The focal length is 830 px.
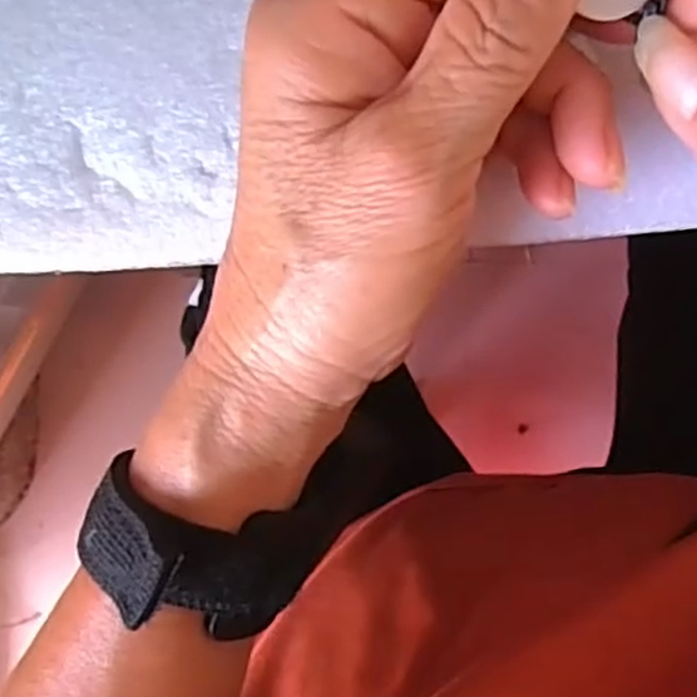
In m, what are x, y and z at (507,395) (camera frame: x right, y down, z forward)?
(0.192, 0.057, 0.980)

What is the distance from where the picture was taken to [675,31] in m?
0.174

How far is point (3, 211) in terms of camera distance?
9.24 inches

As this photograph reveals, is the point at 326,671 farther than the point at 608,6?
Yes

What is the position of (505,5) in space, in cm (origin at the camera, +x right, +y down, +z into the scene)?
(3.1, -6.5, 16.0)

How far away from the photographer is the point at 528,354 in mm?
964

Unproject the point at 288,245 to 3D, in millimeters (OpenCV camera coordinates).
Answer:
(-12, -21, 173)

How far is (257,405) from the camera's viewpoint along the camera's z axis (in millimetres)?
186

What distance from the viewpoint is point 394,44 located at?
0.171 m

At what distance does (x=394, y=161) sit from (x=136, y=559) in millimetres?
103

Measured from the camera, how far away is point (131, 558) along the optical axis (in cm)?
18.6

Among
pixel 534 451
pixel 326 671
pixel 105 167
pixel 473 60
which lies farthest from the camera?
pixel 534 451

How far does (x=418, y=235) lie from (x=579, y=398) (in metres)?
0.816

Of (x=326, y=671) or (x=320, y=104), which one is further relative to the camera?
(x=326, y=671)

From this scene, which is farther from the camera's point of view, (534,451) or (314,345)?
(534,451)

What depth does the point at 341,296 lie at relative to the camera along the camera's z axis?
6.76 inches

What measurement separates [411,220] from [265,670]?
213 mm

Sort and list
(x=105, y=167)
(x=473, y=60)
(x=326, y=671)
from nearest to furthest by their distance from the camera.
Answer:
(x=473, y=60)
(x=105, y=167)
(x=326, y=671)

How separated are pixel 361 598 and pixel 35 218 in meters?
0.177

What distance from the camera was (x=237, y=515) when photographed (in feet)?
0.653

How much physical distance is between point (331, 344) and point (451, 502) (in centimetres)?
18.5

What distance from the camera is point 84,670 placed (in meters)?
0.198

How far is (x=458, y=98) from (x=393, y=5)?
25 millimetres
